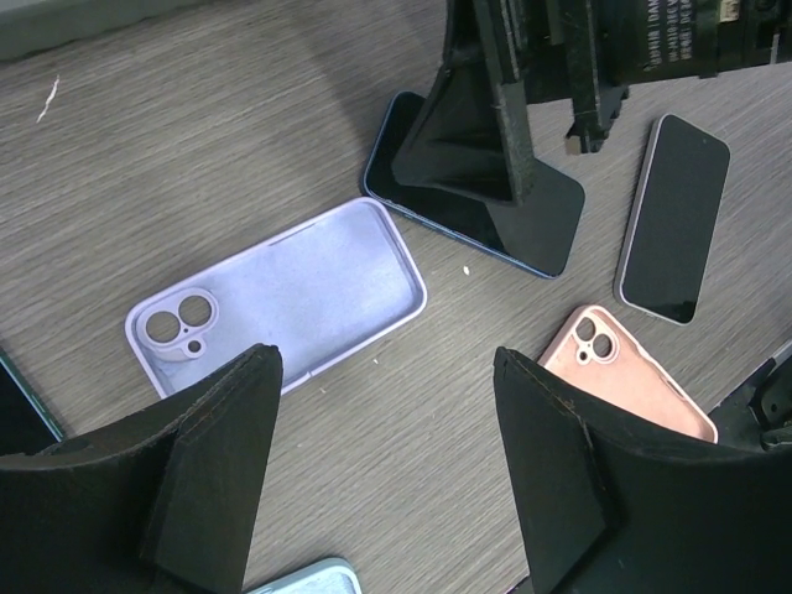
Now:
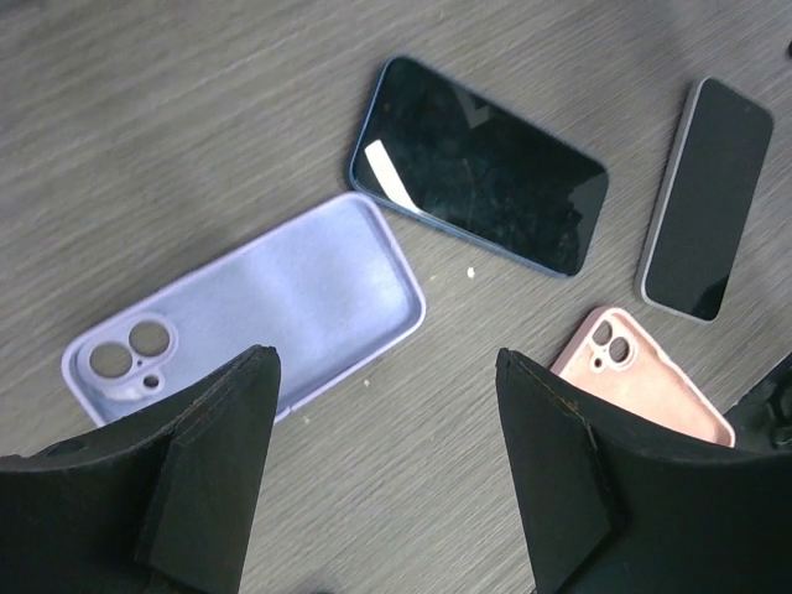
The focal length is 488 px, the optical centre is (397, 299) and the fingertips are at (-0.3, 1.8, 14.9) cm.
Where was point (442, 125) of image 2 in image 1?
[440, 146]
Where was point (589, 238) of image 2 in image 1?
[570, 245]
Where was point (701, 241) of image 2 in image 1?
[671, 253]
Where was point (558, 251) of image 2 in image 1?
[543, 255]
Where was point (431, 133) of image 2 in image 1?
[430, 152]
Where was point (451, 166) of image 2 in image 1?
[448, 179]
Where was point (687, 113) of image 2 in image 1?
[651, 143]
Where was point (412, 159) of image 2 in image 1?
[415, 172]
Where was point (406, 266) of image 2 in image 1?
[411, 261]
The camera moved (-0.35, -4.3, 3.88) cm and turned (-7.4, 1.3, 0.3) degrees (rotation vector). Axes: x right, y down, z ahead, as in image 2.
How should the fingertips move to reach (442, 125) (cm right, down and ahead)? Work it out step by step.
Same point in image 1: (440, 146)
Lens distortion: small
With the camera's turn undone = (440, 146) rotated by (7.4, -1.3, -0.3) degrees = (430, 74)
Disparity in y = 74 - 125 = -51 px
Pixels from centre = 74 - 299 = -225 px
Depth = (focal length × move down - pixels from centre × move ahead) / disparity = (488 × (-4.3) - (-225) × 3.88) / (-51) = (-2098.4 - (-873)) / (-51) = -1225.4 / (-51) = 24.0 cm
Right of the camera = (x - centre x) × depth / focal length = (442 - 397) × 24.0 / 488 = 2.2 cm
Down from the camera = (y - centre y) × depth / focal length = (125 - 299) × 24.0 / 488 = -8.6 cm
Offset = (right, down, depth) - fingertips = (2.2, -8.6, 24.0) - (-0.3, 1.8, 14.9) = (2.5, -10.4, 9.1) cm
Would closing now pinch that exact spot? no
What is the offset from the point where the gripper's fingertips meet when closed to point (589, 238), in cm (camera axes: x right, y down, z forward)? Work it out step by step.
Same point in image 1: (570, 245)
Lens distortion: small
With the camera's turn undone = (570, 245) rotated by (7.4, -1.3, -0.3) degrees = (561, 180)
Disparity in y = 180 - 238 = -58 px
Pixels from centre = 180 - 299 = -119 px
Depth = (focal length × move down - pixels from centre × move ahead) / disparity = (488 × (-4.3) - (-119) × 3.88) / (-58) = (-2098.4 - (-461.72)) / (-58) = -1636.68 / (-58) = 28.2 cm
Right of the camera = (x - centre x) × depth / focal length = (589 - 397) × 28.2 / 488 = 11.1 cm
Down from the camera = (y - centre y) × depth / focal length = (238 - 299) × 28.2 / 488 = -3.5 cm
Offset = (right, down, depth) - fingertips = (11.1, -3.5, 28.2) - (-0.3, 1.8, 14.9) = (11.4, -5.3, 13.3) cm
Would closing now pinch that exact spot? no
